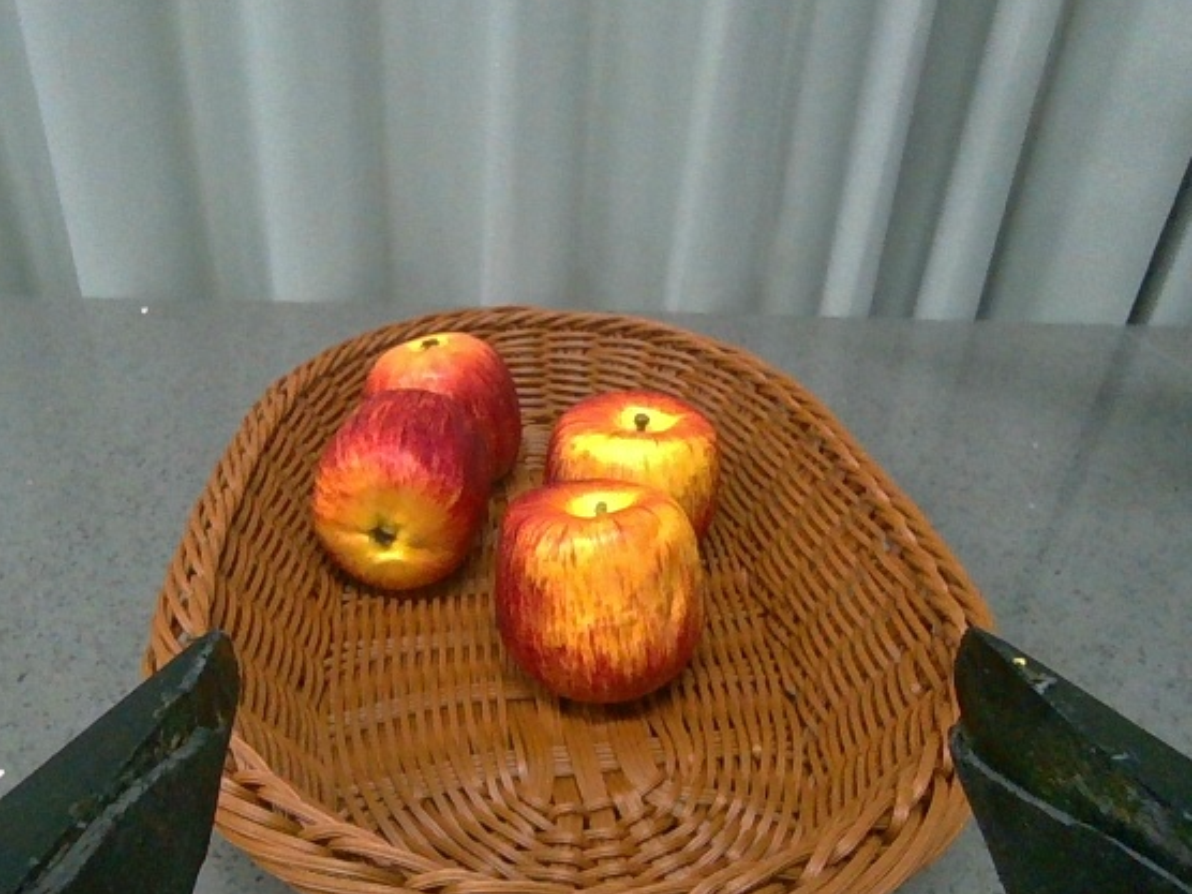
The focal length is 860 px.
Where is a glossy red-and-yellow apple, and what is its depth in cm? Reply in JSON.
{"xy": [455, 365], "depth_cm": 36.4}
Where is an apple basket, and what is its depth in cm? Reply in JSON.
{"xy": [474, 817], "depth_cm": 24.4}
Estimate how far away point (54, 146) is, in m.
0.594
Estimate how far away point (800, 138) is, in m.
0.620
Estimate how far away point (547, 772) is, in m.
0.260
